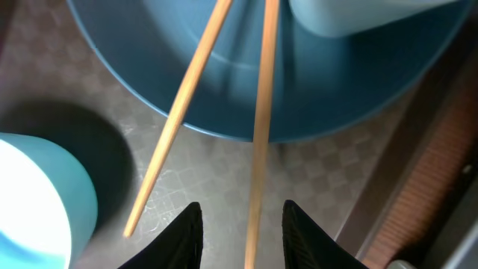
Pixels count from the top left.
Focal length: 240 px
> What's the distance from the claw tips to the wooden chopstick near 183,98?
0.061 metres
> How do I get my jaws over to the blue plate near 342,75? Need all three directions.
right by 0.061 metres, up by 0.043 metres, forward by 0.071 metres
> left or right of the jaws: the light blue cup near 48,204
left
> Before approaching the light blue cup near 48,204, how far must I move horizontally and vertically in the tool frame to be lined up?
left by 0.137 metres, down by 0.048 metres
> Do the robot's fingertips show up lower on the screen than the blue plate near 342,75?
yes
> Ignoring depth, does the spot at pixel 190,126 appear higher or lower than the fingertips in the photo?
higher
